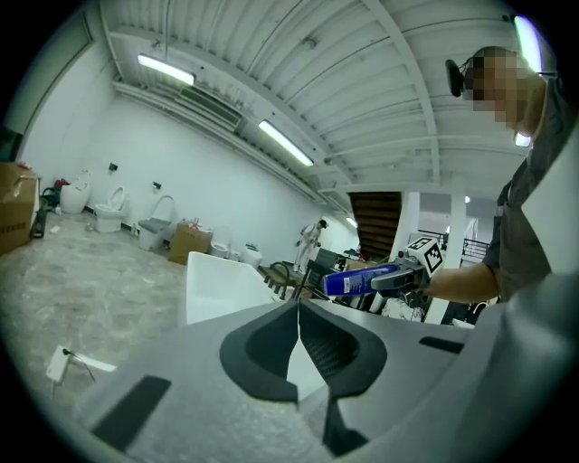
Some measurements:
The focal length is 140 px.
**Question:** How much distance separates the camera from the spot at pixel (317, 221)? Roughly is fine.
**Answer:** Its depth is about 470 cm.

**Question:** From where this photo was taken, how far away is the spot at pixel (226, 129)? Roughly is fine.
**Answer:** 220 cm, roughly.

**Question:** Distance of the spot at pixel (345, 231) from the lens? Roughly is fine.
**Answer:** Estimated at 573 cm.

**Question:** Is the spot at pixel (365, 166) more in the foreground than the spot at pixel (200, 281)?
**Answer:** No

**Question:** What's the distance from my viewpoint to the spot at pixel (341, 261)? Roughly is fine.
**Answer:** Its depth is about 245 cm.

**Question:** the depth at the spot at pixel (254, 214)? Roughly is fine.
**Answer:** 337 cm, roughly.

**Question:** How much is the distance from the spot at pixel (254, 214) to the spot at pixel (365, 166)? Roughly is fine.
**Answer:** ~274 cm

